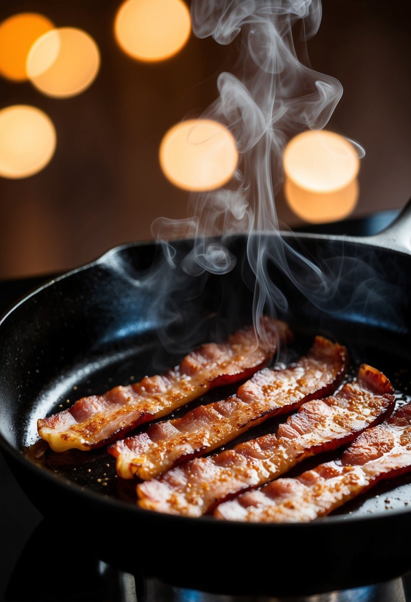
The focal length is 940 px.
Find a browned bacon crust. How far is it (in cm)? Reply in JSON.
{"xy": [272, 449], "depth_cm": 53.5}
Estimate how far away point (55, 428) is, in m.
0.549
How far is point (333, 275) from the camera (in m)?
0.657
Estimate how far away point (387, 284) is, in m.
0.641
